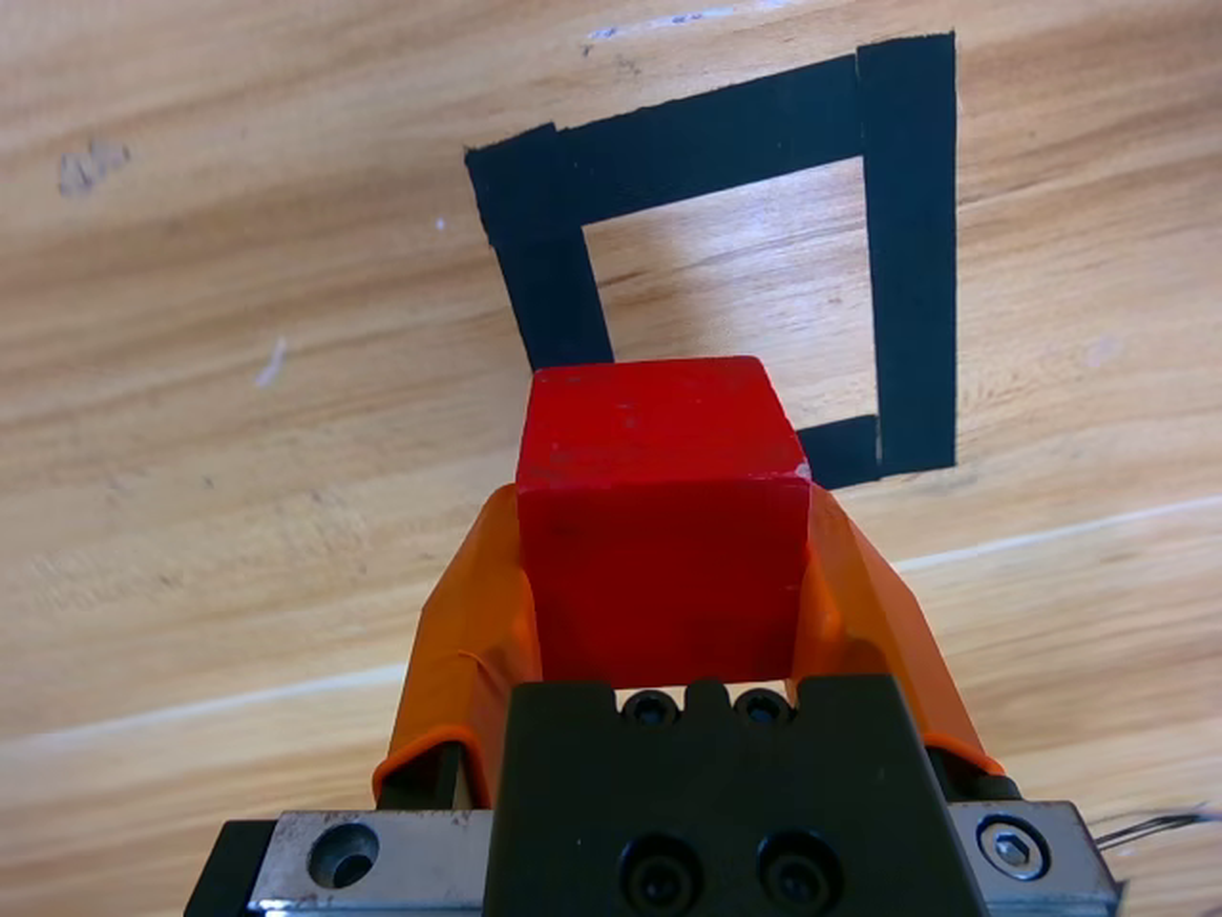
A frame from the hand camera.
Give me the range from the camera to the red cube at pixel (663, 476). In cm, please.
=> It's about 10.5 centimeters away.
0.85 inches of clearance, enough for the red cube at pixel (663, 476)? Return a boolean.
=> False
